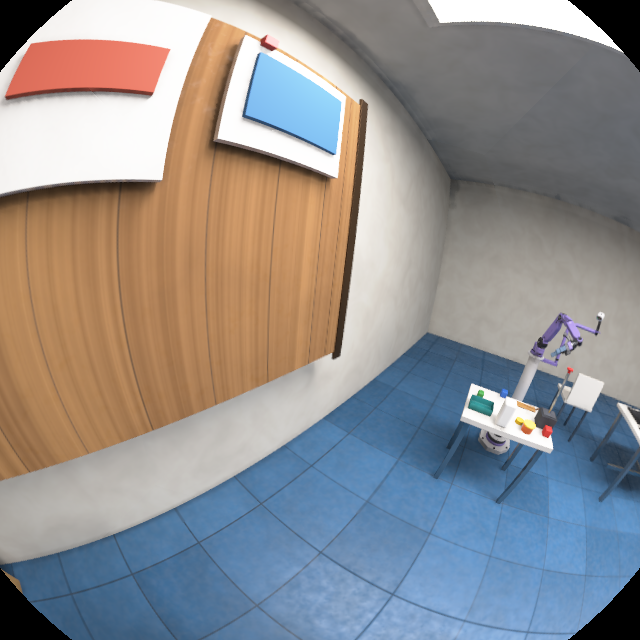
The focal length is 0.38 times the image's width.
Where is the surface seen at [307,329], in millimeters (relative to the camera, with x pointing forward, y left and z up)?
(1212, 62, -47)

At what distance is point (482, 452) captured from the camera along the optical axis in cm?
167.7

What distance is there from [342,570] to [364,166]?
265.4cm

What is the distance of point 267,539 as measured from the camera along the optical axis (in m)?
0.988

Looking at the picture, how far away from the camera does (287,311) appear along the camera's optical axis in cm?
106.5

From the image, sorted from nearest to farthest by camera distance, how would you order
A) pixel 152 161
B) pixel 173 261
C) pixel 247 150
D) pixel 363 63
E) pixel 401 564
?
pixel 152 161
pixel 173 261
pixel 247 150
pixel 401 564
pixel 363 63

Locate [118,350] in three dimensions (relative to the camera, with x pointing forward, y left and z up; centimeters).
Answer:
(53.8, 58.7, -8.9)

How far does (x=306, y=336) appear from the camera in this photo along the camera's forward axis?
1.221 m

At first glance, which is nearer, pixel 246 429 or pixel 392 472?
pixel 246 429

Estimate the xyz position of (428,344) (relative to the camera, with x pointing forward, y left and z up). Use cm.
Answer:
(412.9, -197.4, -44.6)

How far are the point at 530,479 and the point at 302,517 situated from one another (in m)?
1.983

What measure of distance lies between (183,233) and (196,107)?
414mm

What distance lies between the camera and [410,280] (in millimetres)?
2993

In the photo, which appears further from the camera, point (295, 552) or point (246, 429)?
point (246, 429)

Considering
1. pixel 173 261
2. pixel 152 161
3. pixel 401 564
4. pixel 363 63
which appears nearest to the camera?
pixel 152 161

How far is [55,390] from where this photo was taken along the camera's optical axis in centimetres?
37.5

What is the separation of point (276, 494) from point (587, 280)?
549.7 centimetres

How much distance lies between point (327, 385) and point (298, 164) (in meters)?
1.694

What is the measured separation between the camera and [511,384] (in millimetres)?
2830

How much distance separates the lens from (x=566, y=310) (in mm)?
2797

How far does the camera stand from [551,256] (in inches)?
111.92

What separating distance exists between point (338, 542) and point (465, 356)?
3718 mm

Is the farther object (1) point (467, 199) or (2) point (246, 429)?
(1) point (467, 199)
